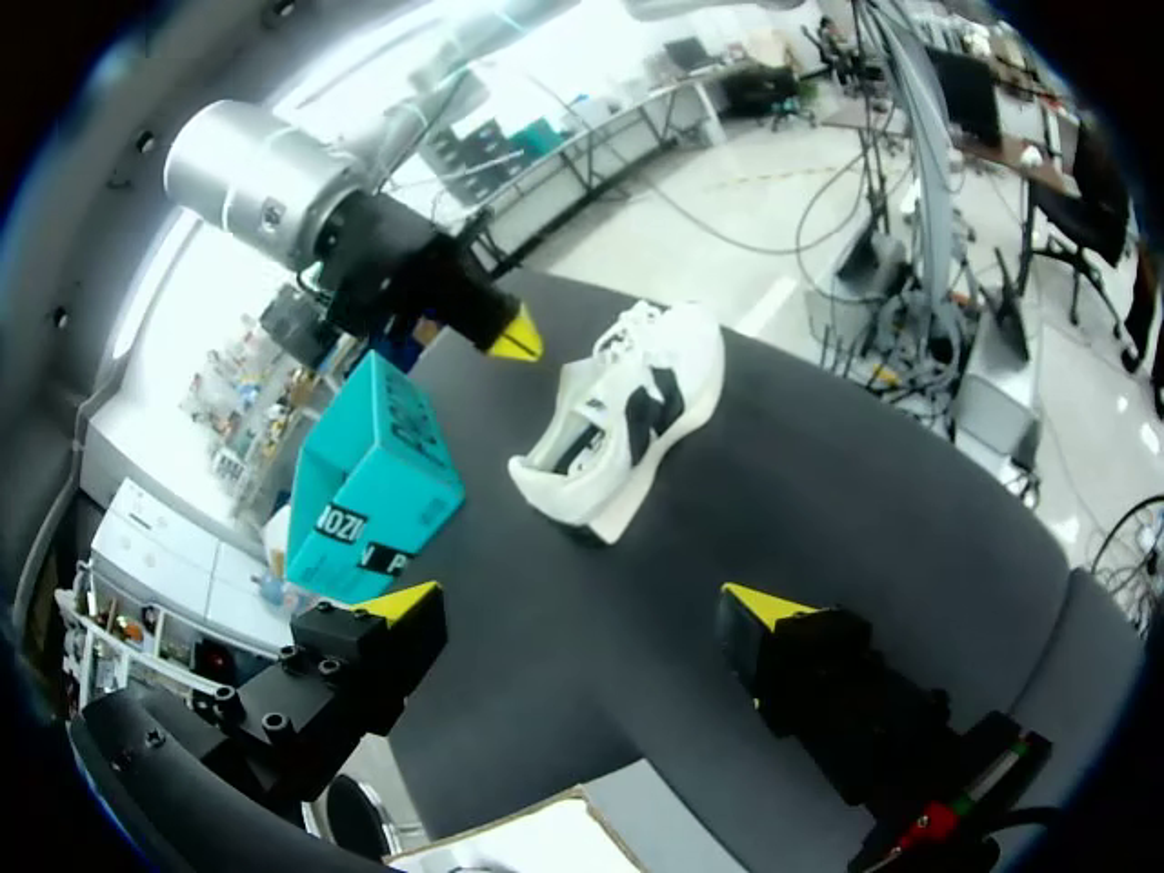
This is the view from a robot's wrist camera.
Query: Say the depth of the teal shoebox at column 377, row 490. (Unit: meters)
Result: approximately 0.437 m
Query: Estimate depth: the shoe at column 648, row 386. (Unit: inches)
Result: approximately 13.8 in
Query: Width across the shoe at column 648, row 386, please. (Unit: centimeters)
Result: approximately 13.3 cm
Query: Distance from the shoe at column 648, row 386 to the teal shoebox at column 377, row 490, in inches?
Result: approximately 13.8 in
